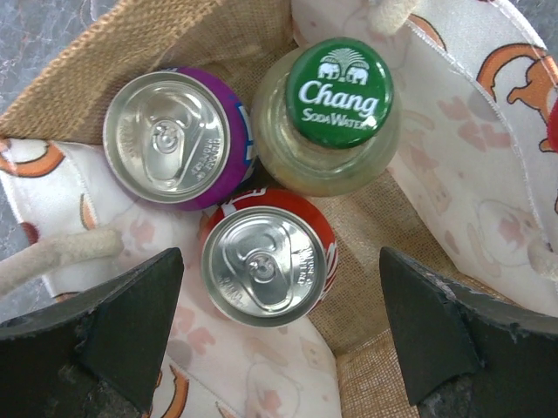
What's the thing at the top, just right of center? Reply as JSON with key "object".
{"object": "glass bottle with a green cap"}

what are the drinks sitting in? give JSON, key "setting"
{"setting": "open fabric bag with a tan woven lining"}

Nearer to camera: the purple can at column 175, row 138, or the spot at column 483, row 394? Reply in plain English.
Of the purple can at column 175, row 138 and the spot at column 483, row 394, the lower depth value goes to the spot at column 483, row 394.

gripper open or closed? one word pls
open

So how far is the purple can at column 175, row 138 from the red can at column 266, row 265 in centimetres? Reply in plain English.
The purple can at column 175, row 138 and the red can at column 266, row 265 sit about 6 centimeters from each other.

